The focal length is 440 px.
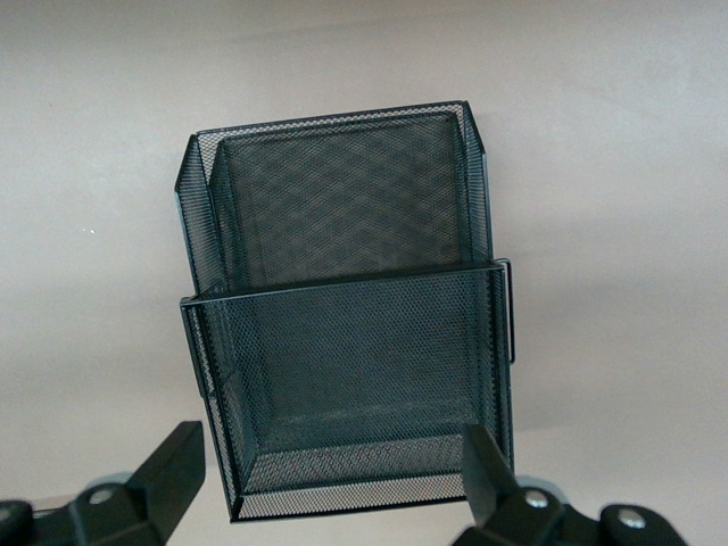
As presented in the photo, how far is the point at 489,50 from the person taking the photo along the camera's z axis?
0.435 meters

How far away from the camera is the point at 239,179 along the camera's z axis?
458 millimetres

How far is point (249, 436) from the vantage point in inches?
17.32

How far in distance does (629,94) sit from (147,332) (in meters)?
0.576

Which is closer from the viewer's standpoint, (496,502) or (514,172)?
(496,502)

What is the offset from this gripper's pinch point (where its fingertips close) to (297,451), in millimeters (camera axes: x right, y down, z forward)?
(-62, 126, 298)

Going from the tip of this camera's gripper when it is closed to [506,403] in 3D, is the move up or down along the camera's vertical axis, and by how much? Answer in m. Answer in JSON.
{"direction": "down", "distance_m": 0.047}

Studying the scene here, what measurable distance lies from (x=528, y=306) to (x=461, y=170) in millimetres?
171

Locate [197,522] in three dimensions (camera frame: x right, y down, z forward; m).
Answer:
(-0.213, 0.311, 0.547)

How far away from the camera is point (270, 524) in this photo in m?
0.546

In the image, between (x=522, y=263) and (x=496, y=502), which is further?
(x=522, y=263)

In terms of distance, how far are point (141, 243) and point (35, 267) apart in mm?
125

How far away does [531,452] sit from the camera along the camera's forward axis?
52.4cm

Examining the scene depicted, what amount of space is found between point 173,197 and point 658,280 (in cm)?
53.4

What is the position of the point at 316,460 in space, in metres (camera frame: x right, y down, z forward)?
(-0.051, 0.188, 0.446)

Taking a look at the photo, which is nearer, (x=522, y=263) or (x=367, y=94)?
(x=367, y=94)

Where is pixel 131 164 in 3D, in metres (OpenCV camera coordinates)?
(-0.248, -0.116, 0.460)

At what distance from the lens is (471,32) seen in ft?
1.417

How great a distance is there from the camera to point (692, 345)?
49.5 centimetres

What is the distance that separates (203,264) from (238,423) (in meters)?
0.156

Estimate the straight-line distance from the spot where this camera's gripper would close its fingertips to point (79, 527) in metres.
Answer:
0.086

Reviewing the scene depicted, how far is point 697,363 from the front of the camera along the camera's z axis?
499mm

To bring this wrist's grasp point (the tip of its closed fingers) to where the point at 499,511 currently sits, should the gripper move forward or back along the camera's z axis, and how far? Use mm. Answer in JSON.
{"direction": "back", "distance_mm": 61}

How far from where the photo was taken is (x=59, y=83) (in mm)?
444

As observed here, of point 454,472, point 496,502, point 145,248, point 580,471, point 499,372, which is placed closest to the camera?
point 496,502

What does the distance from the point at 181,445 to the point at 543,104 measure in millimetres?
452

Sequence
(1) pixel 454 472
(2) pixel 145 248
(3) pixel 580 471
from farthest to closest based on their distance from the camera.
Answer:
(3) pixel 580 471 → (2) pixel 145 248 → (1) pixel 454 472
